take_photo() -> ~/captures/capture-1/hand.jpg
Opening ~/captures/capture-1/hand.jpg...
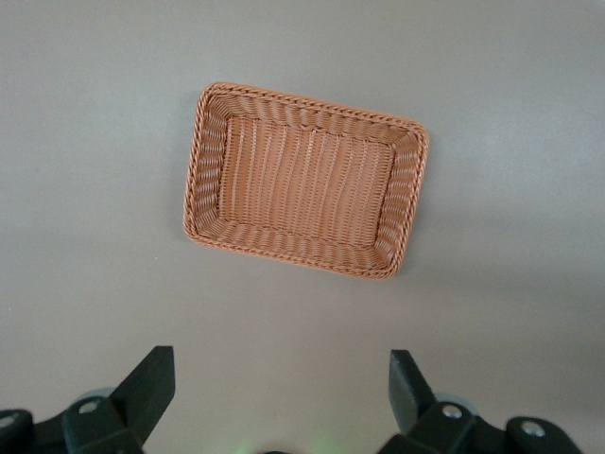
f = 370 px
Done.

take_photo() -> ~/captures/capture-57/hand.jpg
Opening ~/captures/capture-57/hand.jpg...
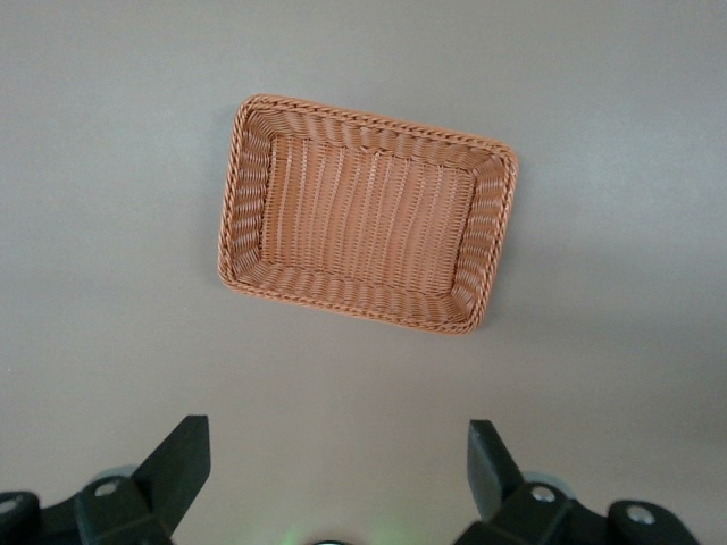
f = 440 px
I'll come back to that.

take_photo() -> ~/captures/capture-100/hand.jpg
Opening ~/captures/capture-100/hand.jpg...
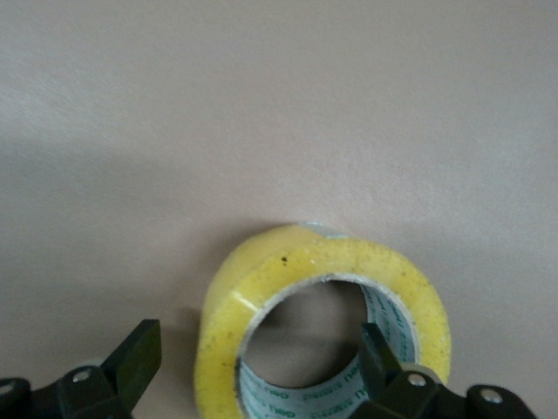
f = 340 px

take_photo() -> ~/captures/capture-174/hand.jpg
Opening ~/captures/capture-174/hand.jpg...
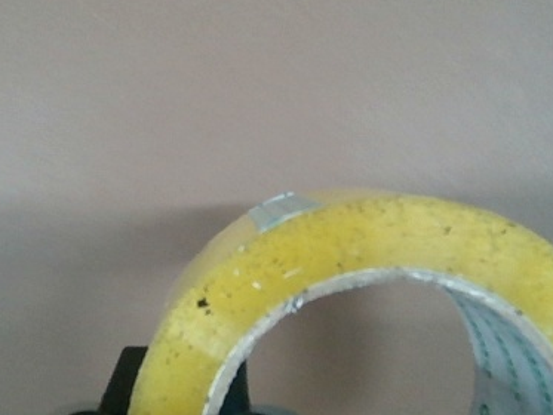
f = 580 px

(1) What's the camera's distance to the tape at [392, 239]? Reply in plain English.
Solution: The tape at [392, 239] sits 11.7 cm from the camera.
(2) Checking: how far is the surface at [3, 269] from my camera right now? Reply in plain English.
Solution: The distance between the camera and the surface at [3, 269] comes out to 23.2 cm.
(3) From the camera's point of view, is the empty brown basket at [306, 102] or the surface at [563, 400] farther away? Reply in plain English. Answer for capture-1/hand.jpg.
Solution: Between the surface at [563, 400] and the empty brown basket at [306, 102], the greater distance from the camera belongs to the surface at [563, 400].
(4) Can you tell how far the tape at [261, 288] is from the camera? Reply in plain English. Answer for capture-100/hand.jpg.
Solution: From the look of it, the tape at [261, 288] is 12.0 cm from the camera.
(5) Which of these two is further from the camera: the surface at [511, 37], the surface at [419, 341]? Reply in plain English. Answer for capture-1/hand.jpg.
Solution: Between the surface at [511, 37] and the surface at [419, 341], the object deeper in the scene is the surface at [419, 341].
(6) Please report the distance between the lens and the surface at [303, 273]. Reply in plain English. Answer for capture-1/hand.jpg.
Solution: From the lens, the surface at [303, 273] is about 63.7 cm away.
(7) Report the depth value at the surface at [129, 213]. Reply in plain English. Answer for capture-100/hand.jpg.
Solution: The z-distance from the camera to the surface at [129, 213] is 15.8 cm.
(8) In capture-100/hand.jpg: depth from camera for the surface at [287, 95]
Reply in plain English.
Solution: The surface at [287, 95] appears at a camera distance of 16.6 cm.
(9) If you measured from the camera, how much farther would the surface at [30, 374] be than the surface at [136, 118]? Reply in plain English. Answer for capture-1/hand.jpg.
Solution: The additional distance from the camera to the surface at [30, 374], beyond the surface at [136, 118], is 9.0 cm.
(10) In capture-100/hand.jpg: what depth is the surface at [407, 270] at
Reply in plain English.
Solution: The scene depth at the surface at [407, 270] is 12.9 cm.
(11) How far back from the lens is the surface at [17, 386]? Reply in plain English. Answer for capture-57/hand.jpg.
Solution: The surface at [17, 386] sits 66.4 cm from the camera.
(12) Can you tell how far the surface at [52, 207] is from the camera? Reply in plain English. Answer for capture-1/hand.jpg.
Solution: The estimated depth of the surface at [52, 207] from the camera is 62.8 cm.
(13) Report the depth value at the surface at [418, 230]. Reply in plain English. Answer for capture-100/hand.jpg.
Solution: Measured from the camera, the surface at [418, 230] is 18.5 cm away.
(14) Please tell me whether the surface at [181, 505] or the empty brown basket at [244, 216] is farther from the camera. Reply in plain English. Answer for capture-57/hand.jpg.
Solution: Of the surface at [181, 505] and the empty brown basket at [244, 216], the camera is farther from the empty brown basket at [244, 216].
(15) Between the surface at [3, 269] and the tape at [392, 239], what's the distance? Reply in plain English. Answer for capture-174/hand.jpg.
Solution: A straight line from the surface at [3, 269] to the tape at [392, 239] would be 18.1 cm long.
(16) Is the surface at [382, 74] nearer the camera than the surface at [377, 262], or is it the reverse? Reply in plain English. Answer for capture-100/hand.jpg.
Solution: Out of the surface at [382, 74] and the surface at [377, 262], closest to the camera is the surface at [377, 262].
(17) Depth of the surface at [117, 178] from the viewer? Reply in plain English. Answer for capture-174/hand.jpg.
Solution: The surface at [117, 178] lies at roughly 23.4 cm from the camera.
